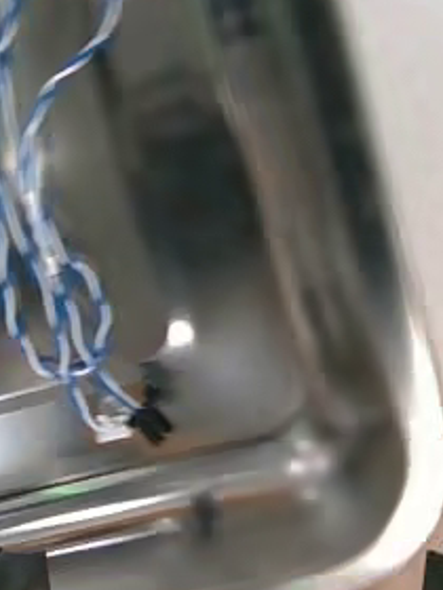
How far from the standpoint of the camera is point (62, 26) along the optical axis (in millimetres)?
187

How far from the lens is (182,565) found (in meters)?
0.21

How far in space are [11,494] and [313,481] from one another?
0.263 ft

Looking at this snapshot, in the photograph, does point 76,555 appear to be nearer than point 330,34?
No

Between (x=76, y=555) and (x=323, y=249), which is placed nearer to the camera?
(x=323, y=249)

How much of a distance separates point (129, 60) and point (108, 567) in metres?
0.12

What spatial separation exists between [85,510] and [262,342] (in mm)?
65

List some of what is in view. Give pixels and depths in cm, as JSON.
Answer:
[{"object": "metal tray", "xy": [384, 426], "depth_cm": 19.1}]

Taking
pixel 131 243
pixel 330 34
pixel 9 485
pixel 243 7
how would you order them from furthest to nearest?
pixel 9 485, pixel 131 243, pixel 243 7, pixel 330 34

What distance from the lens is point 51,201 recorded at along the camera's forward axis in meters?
0.20

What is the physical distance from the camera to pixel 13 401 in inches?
8.72

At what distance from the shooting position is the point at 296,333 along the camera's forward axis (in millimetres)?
210

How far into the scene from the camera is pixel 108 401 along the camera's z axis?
0.722ft

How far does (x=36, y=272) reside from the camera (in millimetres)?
209

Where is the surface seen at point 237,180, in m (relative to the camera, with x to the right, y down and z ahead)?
(0.004, -0.028, 0.197)

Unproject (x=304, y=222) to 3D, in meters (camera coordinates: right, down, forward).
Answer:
(0.019, -0.017, 0.191)

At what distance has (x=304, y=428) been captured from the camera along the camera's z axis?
218mm

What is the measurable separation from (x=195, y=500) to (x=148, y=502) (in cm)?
1.2
